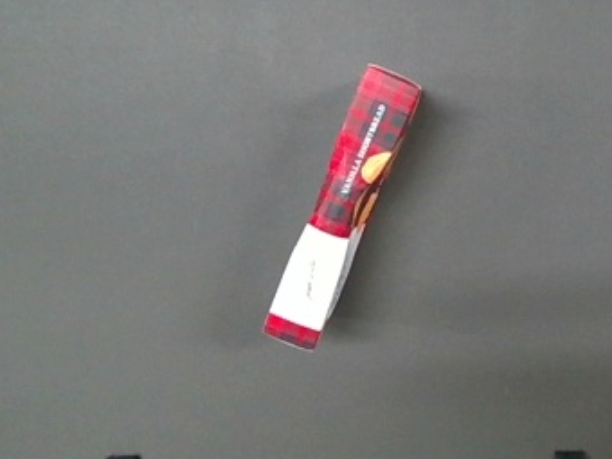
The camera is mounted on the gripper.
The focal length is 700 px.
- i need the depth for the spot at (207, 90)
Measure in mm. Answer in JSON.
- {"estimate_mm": 603}
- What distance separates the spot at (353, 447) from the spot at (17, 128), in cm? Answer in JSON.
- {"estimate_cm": 40.6}
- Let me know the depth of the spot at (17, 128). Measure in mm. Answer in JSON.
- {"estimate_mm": 633}
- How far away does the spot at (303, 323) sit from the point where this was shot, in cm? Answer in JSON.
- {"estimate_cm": 51.8}
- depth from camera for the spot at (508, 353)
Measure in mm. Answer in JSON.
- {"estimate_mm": 598}
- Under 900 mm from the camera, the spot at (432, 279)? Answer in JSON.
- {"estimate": true}
